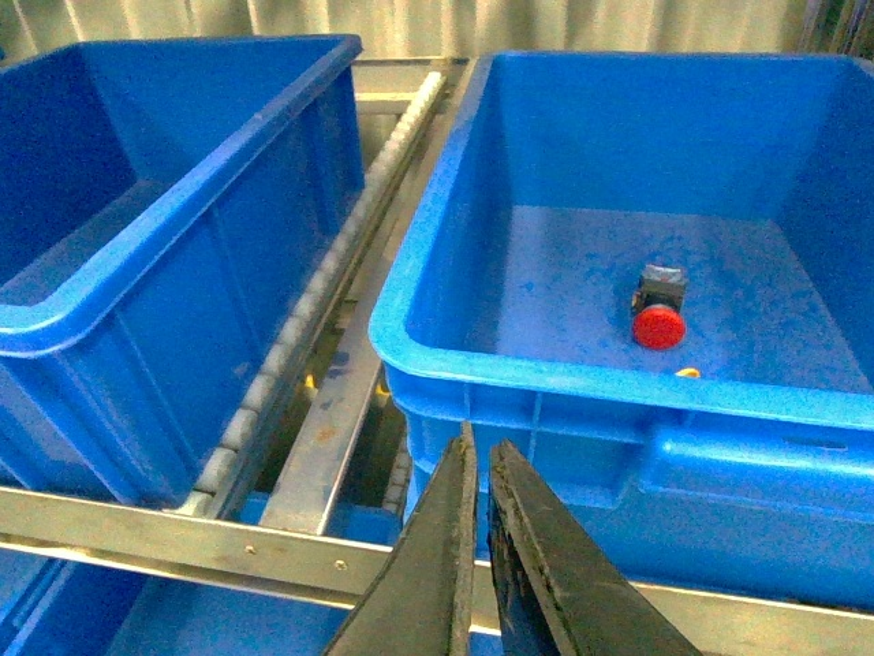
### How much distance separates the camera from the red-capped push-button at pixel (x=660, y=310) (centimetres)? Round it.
About 43 centimetres from the camera.

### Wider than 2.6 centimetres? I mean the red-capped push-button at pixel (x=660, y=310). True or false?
true

